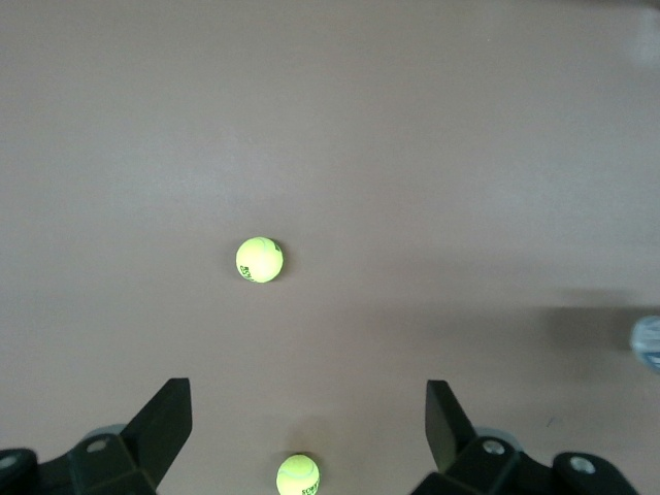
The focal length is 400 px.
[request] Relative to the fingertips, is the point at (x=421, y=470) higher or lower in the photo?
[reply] lower
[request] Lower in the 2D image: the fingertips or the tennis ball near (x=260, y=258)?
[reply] the fingertips
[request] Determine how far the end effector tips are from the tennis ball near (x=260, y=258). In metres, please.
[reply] 0.423
